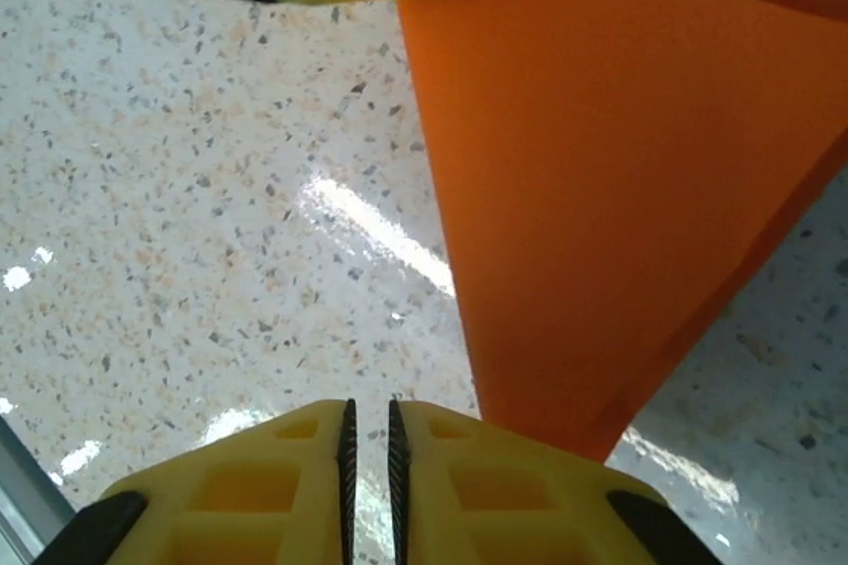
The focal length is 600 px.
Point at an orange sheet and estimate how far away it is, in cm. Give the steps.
Location: (632, 110)
Endpoints: (406, 41), (758, 267)
Apparent size = sqrt((758 - 406)^2 + (267 - 41)^2) = 418 px
Physical size ≈ 6.7 cm
Distance = focal length * physical size / apparent size = 600 * 6.7 / 418 = 9.6 cm
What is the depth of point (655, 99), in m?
0.09
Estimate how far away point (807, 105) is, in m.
0.08
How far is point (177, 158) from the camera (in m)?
0.15
